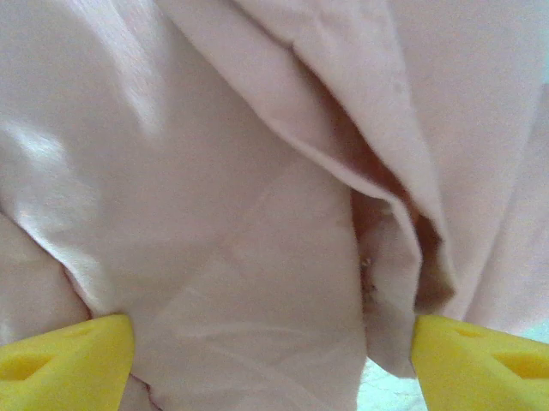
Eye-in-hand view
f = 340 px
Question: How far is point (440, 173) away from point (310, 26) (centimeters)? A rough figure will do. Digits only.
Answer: 6

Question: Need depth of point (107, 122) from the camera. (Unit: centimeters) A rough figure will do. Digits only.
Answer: 7

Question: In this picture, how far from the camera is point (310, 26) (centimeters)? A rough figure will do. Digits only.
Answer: 6

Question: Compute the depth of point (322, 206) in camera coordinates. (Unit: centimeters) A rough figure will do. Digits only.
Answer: 8

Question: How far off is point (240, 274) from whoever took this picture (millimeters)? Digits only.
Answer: 87

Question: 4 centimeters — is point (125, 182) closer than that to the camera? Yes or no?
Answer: no

